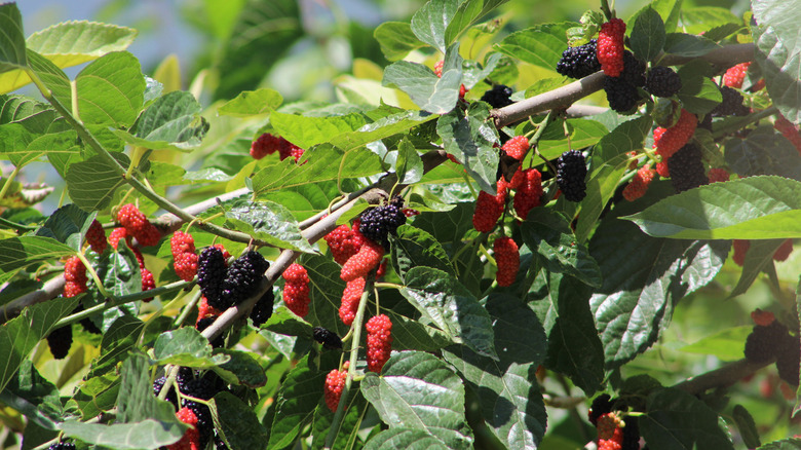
the red mulberry at pixel <378, 342> measured width: 1.0 centimeters
the mulberry fruit at pixel <212, 275> width (real): 1.1 centimeters
the mulberry fruit at pixel <212, 275> distance from the red mulberry at pixel <378, 342>: 7.1 centimeters
object length the mulberry fruit at pixel <212, 275>: 2.5 centimeters
the red mulberry at pixel <378, 342> depth estimate: 35.7 centimeters
